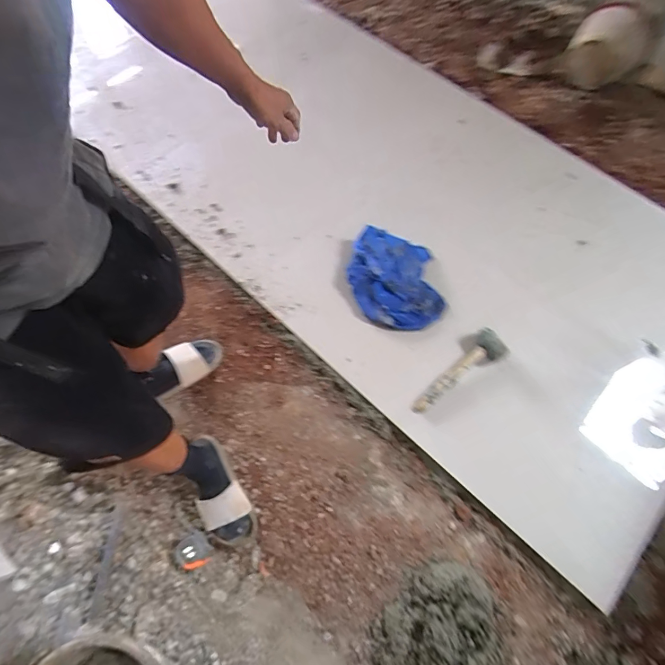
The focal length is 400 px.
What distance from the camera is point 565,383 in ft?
3.74

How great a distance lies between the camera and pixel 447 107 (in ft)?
5.21

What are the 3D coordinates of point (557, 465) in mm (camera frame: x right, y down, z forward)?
(569, 337, 1022)

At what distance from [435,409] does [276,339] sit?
48.2 cm

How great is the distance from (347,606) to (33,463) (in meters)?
0.84

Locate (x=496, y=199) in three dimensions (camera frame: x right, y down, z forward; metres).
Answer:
(0.591, -0.482, 1.461)

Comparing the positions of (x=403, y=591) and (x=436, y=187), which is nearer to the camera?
(x=403, y=591)

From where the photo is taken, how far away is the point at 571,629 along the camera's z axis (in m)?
0.91

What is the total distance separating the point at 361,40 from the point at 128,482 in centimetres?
193.6

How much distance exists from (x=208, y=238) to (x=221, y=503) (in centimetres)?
79.1

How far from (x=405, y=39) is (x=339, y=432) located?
6.102ft

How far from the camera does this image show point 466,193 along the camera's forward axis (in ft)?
4.96

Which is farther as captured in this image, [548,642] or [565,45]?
[565,45]

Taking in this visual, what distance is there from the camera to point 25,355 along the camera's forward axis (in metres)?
0.44

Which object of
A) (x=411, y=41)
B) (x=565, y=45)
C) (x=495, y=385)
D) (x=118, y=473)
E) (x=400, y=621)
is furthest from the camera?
(x=411, y=41)

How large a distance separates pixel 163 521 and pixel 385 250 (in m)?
0.93

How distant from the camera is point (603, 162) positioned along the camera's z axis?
1.59m

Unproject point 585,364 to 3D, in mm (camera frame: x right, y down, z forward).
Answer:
(723, 92, 1154)

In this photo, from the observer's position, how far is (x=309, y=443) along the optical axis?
1.07 metres

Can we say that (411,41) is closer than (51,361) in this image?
No

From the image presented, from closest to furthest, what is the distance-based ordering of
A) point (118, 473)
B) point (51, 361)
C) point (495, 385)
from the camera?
point (51, 361)
point (118, 473)
point (495, 385)

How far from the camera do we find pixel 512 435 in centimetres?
104.3

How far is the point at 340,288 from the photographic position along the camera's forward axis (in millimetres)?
1214
